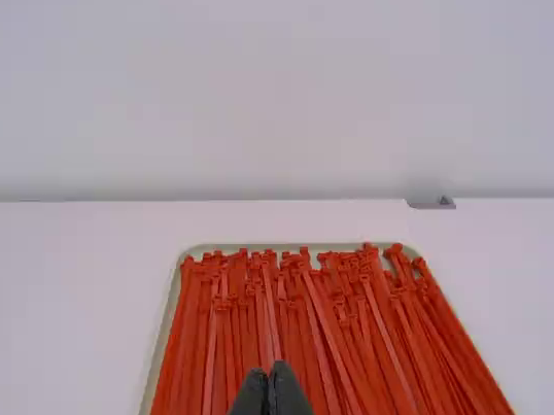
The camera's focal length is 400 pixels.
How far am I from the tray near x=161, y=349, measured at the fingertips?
10.3 in
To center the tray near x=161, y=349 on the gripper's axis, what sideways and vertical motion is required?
left by 3.5 in, down by 6.2 in
